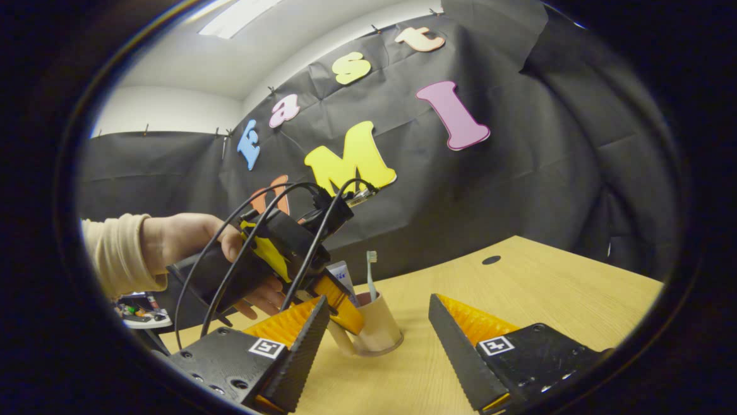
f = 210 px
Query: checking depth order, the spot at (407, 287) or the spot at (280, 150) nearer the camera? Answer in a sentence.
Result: Pretty sure it's the spot at (407, 287).
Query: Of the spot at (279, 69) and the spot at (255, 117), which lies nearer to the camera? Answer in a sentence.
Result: That's the spot at (255, 117).
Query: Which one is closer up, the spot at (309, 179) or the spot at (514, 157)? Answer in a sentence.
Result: The spot at (514, 157) sits closer.
